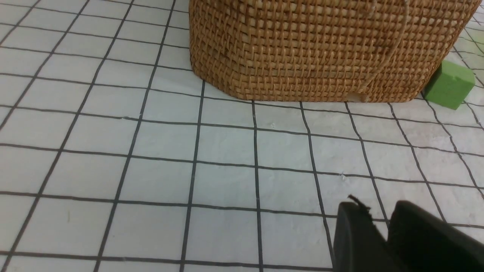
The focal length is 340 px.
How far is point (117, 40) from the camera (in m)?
0.375
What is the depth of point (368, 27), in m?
0.297
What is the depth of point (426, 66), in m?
0.342
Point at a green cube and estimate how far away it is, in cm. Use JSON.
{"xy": [449, 86], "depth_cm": 36.4}
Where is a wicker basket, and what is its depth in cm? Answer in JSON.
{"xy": [283, 50], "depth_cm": 30.2}
